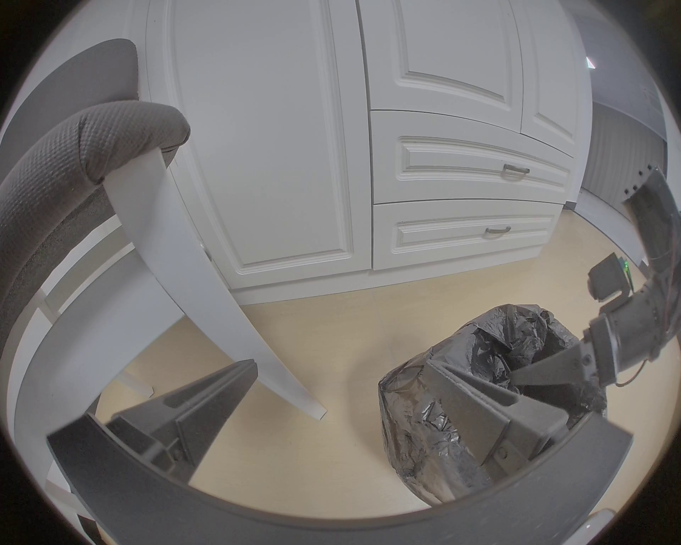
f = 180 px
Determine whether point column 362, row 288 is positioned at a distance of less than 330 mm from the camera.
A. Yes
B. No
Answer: B
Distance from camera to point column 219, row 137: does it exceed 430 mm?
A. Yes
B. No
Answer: B
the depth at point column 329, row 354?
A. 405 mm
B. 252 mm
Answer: A
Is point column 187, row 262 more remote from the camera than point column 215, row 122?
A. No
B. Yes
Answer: A
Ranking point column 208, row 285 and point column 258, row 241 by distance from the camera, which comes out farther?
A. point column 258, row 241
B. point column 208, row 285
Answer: A
